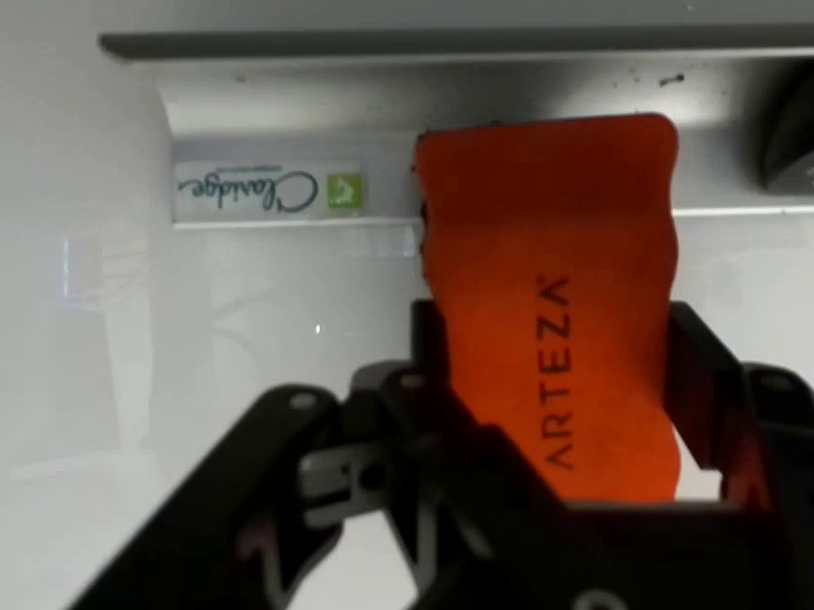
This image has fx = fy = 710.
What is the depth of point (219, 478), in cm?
9.9
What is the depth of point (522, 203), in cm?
14.7
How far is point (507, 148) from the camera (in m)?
0.145
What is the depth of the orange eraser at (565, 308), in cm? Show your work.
Real span ≈ 4.9 cm
Endpoints: (438, 310), (666, 308)
Span in pixels = √((666 - 438)² + (310 - 308)²) = 228 px
Depth = focal length · real span / span in pixels = 710 · 4.9 / 228 = 15.3 cm
